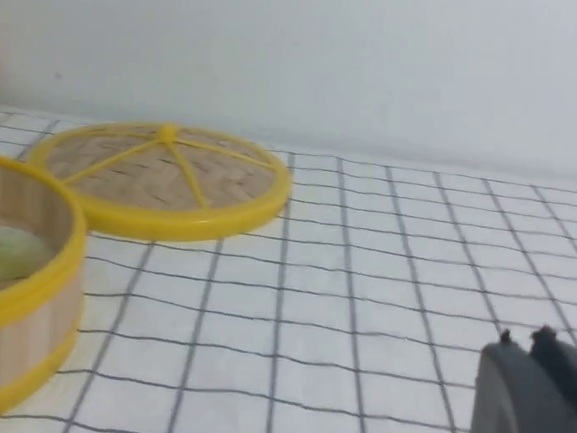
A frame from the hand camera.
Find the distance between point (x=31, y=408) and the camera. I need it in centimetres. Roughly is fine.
37 cm.

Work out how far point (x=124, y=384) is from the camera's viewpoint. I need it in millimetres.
Estimated at 393 mm.

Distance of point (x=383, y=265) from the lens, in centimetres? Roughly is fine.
It's 56 cm away.

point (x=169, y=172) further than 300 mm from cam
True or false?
true

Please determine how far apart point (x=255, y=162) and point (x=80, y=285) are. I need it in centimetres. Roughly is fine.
Approximately 25 cm.

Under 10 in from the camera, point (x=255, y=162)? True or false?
false

